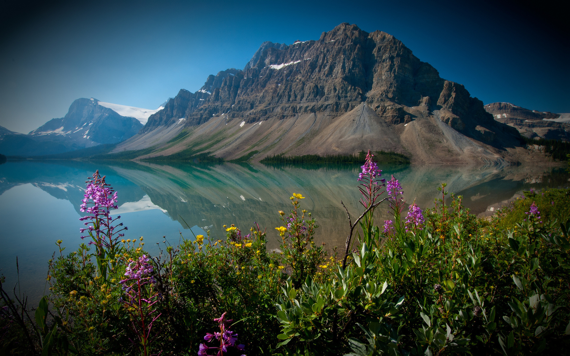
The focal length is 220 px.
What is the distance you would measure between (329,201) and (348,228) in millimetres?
7006

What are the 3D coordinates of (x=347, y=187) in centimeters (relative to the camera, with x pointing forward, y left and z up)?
(3083, -890, -142)

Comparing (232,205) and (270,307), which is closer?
(270,307)

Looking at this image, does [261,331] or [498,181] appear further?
[498,181]

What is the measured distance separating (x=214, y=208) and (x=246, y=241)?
18.7 meters

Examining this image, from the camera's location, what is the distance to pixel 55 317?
4.52ft

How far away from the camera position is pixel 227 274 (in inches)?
108

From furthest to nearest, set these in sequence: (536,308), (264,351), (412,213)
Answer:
(412,213)
(264,351)
(536,308)

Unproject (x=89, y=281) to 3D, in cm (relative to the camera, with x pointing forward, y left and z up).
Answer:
(276, 249, -132)

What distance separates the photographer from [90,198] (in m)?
3.92

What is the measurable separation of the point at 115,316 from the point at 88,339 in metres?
0.23

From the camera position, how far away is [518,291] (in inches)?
72.9

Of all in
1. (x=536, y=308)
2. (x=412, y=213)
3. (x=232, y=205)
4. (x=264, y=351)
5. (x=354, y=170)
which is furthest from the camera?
(x=354, y=170)

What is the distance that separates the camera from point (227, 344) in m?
1.52

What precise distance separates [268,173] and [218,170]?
2467 cm

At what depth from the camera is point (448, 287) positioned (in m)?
1.75

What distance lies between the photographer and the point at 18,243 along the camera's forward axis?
11812mm

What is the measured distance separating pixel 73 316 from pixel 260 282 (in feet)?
6.48

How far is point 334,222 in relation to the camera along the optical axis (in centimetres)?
1546

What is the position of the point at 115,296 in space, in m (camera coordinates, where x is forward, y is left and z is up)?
(2.19, 1.72, -1.20)

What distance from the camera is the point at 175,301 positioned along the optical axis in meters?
2.43

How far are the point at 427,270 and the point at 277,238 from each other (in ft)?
37.8

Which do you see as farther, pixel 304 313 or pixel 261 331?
pixel 261 331
